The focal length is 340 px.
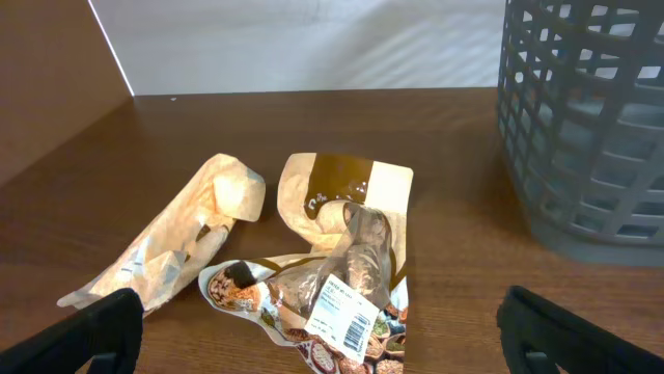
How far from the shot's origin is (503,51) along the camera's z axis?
14.11 inches

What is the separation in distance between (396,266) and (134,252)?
0.212 m

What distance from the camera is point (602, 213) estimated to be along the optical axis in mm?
239

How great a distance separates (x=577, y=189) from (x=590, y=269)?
0.263ft

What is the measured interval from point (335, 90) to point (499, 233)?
0.401 meters

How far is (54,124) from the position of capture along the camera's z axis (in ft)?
1.759

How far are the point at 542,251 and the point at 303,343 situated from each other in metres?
0.222

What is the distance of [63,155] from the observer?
0.516 metres

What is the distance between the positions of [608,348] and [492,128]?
446 millimetres

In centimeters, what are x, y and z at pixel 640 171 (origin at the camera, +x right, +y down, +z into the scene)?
(19.3, -1.0, 20.9)

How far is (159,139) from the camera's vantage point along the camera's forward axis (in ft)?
1.728

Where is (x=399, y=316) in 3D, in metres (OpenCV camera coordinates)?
(0.049, 0.094, 0.245)

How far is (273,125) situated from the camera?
1.739 ft

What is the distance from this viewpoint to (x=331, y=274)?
0.226m

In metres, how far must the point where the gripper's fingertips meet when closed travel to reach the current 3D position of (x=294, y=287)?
0.130

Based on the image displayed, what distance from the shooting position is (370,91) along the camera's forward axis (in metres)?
0.595

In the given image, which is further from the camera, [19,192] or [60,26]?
[60,26]

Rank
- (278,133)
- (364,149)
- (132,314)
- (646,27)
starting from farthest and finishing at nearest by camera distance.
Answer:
1. (278,133)
2. (364,149)
3. (646,27)
4. (132,314)

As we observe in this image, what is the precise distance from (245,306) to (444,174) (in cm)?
27.4

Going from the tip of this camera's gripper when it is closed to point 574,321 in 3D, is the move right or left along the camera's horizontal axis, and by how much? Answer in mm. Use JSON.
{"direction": "right", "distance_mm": 55}

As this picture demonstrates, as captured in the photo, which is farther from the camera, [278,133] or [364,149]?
[278,133]

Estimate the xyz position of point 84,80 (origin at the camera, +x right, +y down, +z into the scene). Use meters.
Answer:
(-0.435, -0.188, 0.584)

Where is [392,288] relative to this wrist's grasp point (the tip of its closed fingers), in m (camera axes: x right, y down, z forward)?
(0.048, 0.045, 0.169)

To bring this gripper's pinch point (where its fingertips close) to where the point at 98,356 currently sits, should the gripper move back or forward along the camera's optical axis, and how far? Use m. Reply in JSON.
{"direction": "back", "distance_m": 0.024}

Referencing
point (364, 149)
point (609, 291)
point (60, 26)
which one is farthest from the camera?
point (60, 26)

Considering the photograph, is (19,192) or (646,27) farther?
(19,192)

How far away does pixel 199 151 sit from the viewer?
48.5 centimetres
